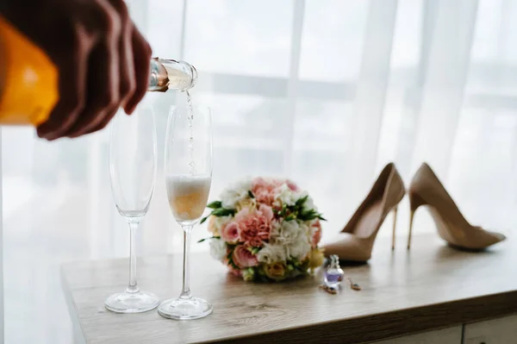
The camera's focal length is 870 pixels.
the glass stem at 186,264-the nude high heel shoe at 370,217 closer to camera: the glass stem
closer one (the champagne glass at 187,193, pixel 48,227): the champagne glass at 187,193
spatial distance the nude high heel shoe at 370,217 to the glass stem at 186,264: 0.42 meters
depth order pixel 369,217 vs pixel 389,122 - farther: pixel 389,122
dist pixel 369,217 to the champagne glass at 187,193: 0.44 meters
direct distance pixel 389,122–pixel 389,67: 0.12 meters
